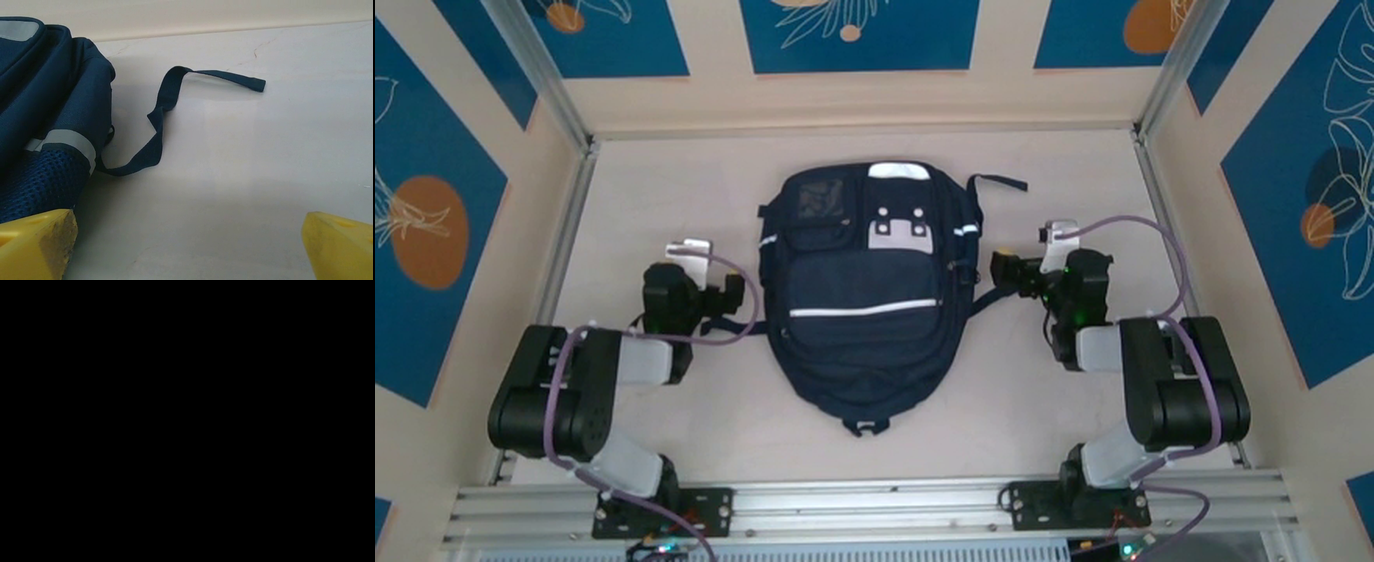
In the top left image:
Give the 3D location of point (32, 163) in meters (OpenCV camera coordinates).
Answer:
(-0.094, 0.015, 0.139)

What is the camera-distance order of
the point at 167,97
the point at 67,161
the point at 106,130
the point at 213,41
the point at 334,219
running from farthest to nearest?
the point at 213,41 → the point at 167,97 → the point at 106,130 → the point at 67,161 → the point at 334,219

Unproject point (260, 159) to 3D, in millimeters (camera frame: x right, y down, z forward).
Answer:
(66, 17, 200)

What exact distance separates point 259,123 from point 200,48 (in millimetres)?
178

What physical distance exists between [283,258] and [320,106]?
157 millimetres

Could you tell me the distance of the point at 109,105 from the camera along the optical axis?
0.614ft

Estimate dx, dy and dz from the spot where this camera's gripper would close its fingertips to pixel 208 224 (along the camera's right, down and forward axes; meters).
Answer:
(0.016, 0.029, 0.075)

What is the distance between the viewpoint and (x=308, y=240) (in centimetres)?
9.0

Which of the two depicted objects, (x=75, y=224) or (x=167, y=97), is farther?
(x=167, y=97)

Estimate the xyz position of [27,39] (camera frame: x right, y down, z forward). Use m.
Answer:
(-0.136, -0.087, 0.196)

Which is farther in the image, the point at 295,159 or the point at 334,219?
the point at 295,159

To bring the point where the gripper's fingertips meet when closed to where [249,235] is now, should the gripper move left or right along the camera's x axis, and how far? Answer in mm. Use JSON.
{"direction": "right", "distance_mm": 43}

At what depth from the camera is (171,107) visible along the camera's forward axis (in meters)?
0.262

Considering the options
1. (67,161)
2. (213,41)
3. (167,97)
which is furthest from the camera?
(213,41)

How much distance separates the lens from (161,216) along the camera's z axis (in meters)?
0.179

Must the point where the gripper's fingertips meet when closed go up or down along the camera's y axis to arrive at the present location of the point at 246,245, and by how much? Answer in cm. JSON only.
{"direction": "down", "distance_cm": 3.8}

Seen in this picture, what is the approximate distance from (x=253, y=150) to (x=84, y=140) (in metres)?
0.140

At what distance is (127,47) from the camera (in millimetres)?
388

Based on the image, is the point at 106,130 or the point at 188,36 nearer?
the point at 106,130

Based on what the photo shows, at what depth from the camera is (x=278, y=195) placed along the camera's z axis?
176 millimetres

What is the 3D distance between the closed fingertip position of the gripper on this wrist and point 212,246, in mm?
78

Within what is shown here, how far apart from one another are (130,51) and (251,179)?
29.7 cm

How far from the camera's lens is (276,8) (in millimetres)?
366

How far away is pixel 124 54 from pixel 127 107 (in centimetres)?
14.1

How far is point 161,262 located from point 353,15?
1.428ft

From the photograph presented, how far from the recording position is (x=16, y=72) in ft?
0.562

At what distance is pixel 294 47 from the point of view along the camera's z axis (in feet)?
1.011
